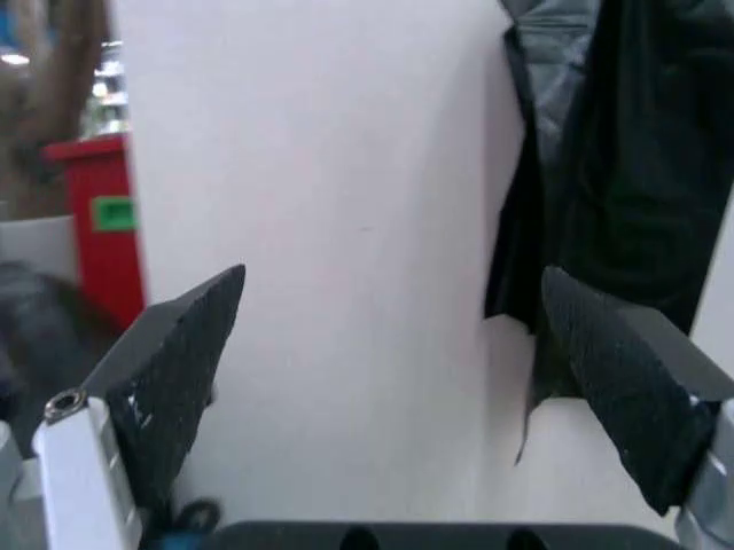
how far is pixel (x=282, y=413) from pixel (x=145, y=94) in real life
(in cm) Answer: About 32.5 cm.
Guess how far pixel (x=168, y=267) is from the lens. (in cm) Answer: 43.5 cm or so.
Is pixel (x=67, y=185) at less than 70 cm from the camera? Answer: yes
